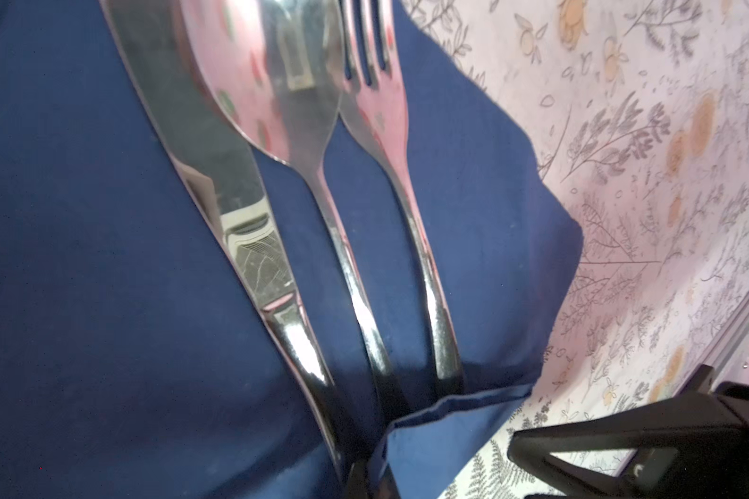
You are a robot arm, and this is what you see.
<question>To end up at the napkin at (x=126, y=435), should the fork at (x=374, y=105) be nudged left or right?</question>
<answer>left</answer>
<question>Tell me: right or left, which direction moves the gripper away from the spoon at (x=267, y=48)?</question>
<answer>right</answer>
<question>In the frame, which way do you look from the fork at (x=374, y=105) to find the napkin at (x=126, y=435): down or up?</question>
<answer>down</answer>
